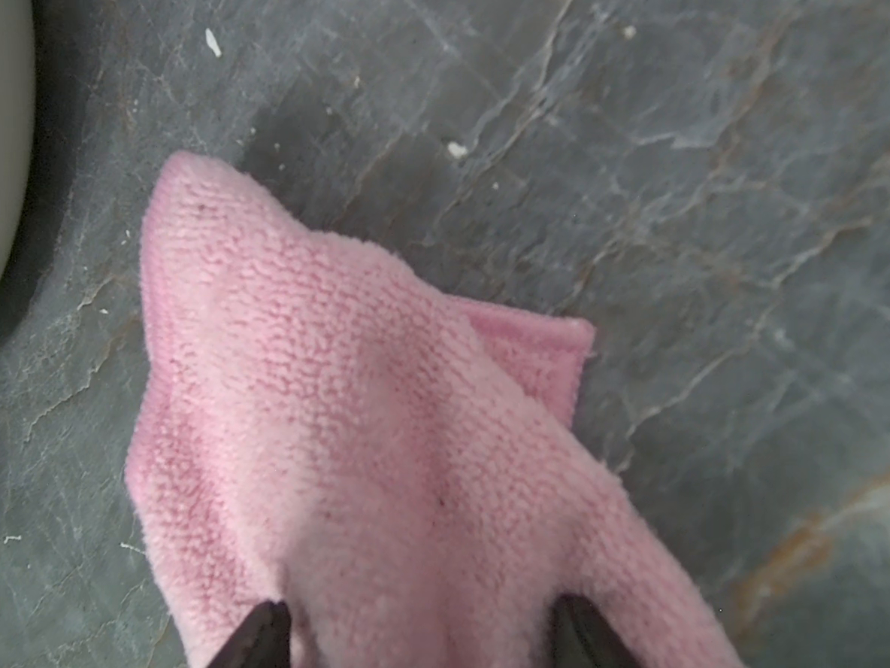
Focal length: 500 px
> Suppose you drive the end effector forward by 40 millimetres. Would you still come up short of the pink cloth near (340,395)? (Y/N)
N
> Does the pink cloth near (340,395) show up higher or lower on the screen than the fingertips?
higher
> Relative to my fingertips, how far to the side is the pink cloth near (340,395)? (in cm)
1.7 left
